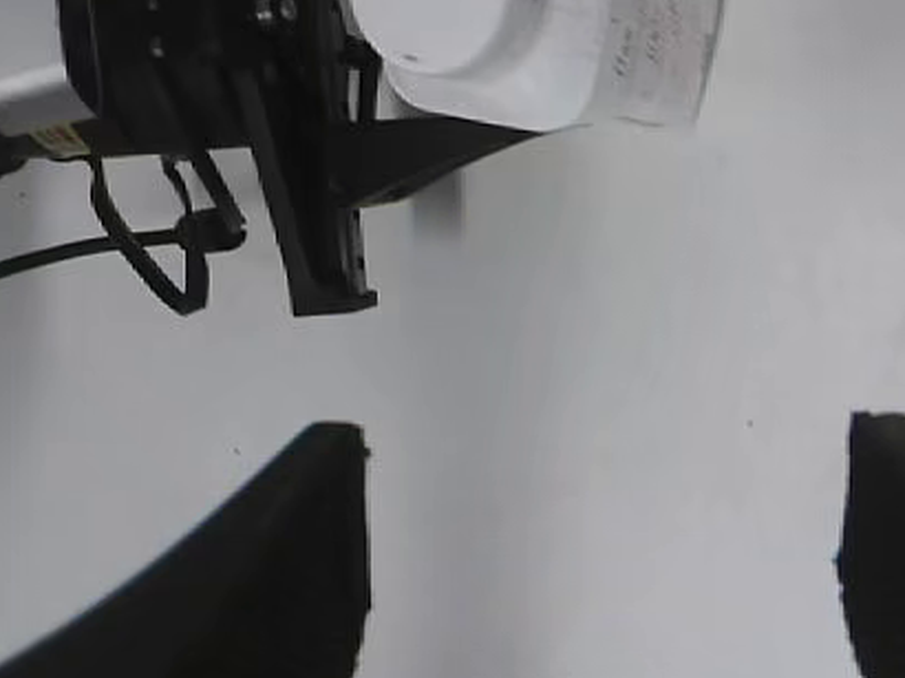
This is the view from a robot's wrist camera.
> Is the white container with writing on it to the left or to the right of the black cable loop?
Right
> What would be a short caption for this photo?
Robot gripper beside a white container
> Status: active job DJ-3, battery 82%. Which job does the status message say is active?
The active job is DJ-3.
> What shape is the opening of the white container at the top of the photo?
The opening looks rounded.
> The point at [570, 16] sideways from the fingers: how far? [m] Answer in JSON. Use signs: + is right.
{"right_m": -0.005}
